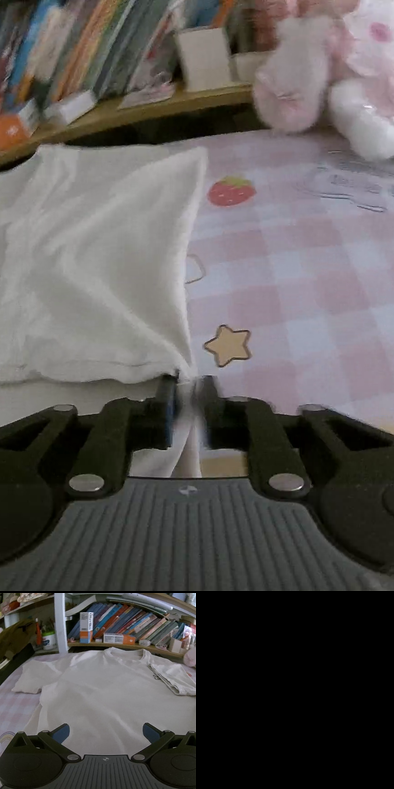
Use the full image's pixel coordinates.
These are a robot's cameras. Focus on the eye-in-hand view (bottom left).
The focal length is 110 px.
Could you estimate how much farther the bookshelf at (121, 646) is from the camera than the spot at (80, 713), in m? 0.263 meters more distance.
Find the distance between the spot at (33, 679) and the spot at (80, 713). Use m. About 0.219 meters apart.
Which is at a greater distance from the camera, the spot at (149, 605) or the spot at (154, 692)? I'd go with the spot at (149, 605).
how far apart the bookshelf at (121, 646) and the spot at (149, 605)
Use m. That's roughly 0.244 meters.
